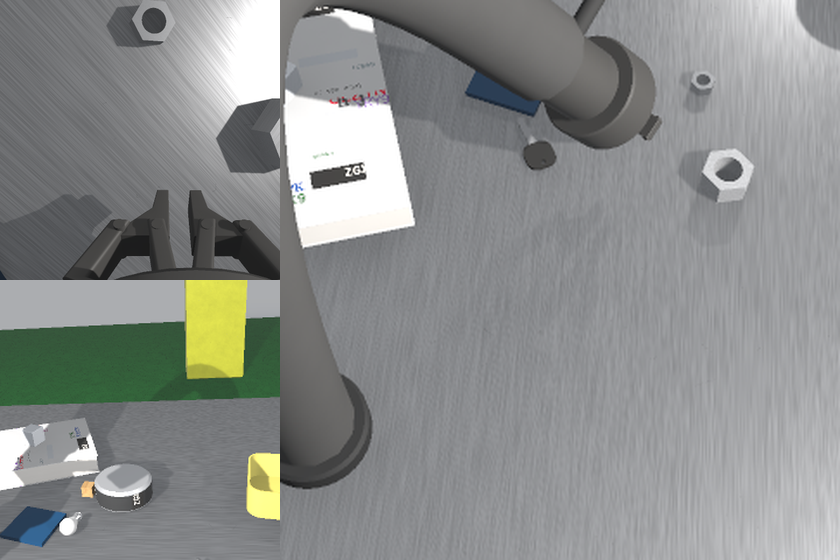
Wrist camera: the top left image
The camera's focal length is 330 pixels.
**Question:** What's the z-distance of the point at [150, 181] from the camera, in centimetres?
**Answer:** ~18.4 centimetres

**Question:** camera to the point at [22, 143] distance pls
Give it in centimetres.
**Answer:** ~16.9 centimetres

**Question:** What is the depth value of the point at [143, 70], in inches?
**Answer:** ~6.9 inches

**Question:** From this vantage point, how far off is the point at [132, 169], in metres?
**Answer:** ~0.181 metres

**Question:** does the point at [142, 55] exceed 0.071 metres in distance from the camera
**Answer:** Yes

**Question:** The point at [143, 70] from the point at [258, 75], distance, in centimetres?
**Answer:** ~6.8 centimetres

